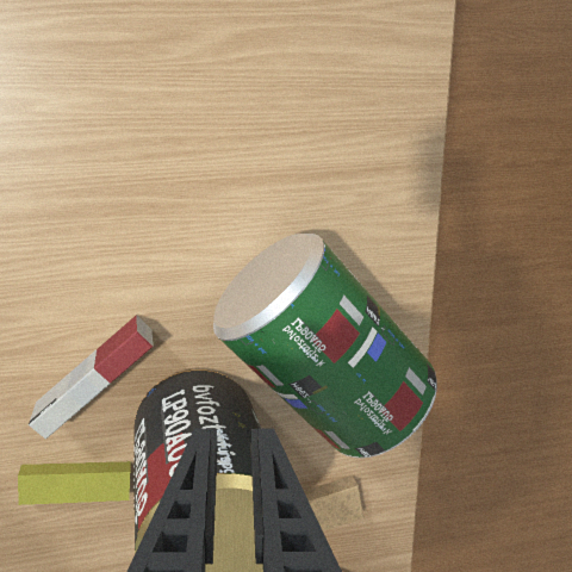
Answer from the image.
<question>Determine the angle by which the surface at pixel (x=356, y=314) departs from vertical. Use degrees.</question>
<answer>Approx. 51 degrees.</answer>
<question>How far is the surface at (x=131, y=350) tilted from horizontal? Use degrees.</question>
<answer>Approx. 0 degrees.</answer>
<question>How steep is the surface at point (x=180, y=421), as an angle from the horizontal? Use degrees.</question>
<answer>Approx. 90 degrees.</answer>
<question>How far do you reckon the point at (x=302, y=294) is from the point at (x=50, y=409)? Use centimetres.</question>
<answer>Approx. 15.0 centimeters.</answer>
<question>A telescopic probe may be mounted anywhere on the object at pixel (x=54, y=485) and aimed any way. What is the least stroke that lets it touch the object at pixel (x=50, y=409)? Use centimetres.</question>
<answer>Approx. 3.3 centimeters.</answer>
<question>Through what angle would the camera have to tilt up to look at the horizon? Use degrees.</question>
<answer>Approx. 67 degrees.</answer>
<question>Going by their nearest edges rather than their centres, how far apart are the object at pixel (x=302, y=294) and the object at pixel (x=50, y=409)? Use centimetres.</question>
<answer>Approx. 3.4 centimeters.</answer>
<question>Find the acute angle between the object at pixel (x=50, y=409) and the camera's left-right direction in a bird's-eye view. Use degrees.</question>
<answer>Approx. 38 degrees.</answer>
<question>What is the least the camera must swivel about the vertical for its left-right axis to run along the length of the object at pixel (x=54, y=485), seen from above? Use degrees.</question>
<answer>Approx. 7 degrees.</answer>
